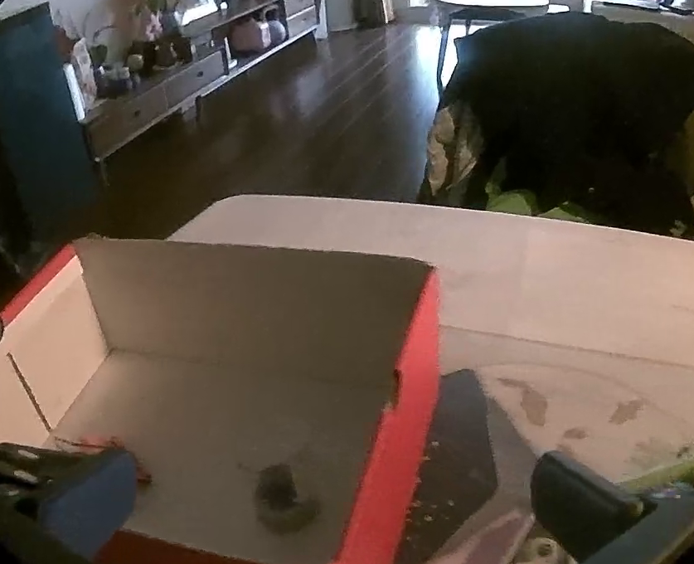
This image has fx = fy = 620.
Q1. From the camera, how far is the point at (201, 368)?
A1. 46.4 centimetres.

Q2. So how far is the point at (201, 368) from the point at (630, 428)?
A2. 31.6 centimetres.

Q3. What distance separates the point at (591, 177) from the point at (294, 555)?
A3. 87.8 centimetres.

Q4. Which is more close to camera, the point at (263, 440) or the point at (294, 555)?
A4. The point at (294, 555).

